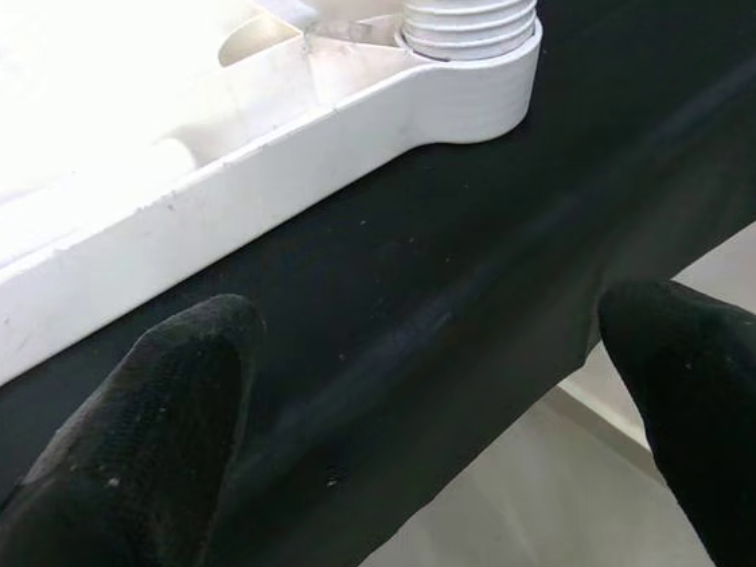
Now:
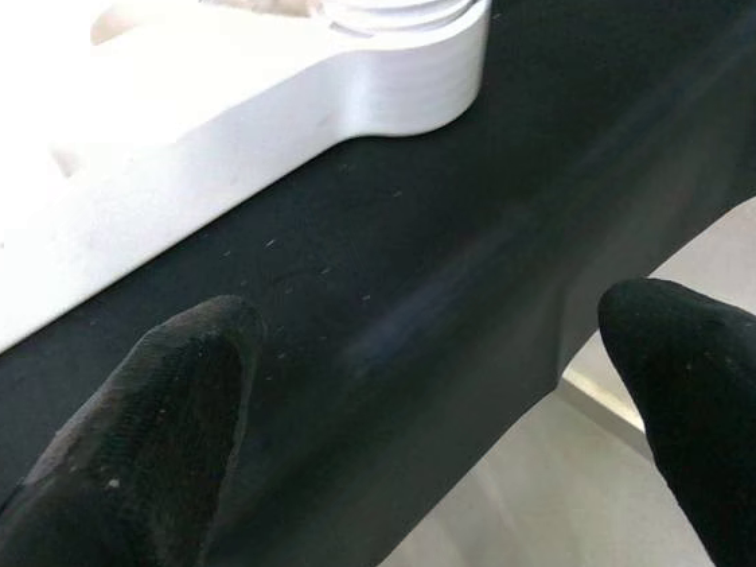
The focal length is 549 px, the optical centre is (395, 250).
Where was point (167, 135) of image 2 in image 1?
[283, 134]
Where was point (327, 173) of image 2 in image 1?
[402, 173]
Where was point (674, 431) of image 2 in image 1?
on the gripper
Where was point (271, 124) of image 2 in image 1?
[360, 130]
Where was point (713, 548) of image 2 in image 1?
on the gripper
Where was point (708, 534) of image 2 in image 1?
on the gripper
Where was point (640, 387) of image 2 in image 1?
on the gripper
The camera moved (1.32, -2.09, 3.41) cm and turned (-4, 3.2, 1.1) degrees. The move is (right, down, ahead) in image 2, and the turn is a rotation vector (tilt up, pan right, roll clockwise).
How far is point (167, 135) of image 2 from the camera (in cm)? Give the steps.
Match in image 1: (283, 134)
Lens distortion: small
With the camera's turn undone = (283, 134) rotated by (4, -3.2, -1.1) degrees = (246, 94)
Parallax in x = 246 - 167 = 79 px
Pixels from centre = 246 - 395 = -149 px
Depth = (focal length * move right - pixels from centre * move ahead) / parallax = (549 * 1.32 - (-149) * 3.41) / 79 = (724.68 - (-508.09)) / 79 = 1232.77 / 79 = 15.6 cm
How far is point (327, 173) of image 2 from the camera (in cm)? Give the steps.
Match in image 1: (402, 173)
Lens distortion: small
With the camera's turn undone = (402, 173) rotated by (4, -3.2, -1.1) degrees = (369, 134)
Parallax in x = 369 - 327 = 42 px
Pixels from centre = 369 - 395 = -26 px
Depth = (focal length * move right - pixels from centre * move ahead) / parallax = (549 * 1.32 - (-26) * 3.41) / 42 = (724.68 - (-88.66)) / 42 = 813.34 / 42 = 19.4 cm
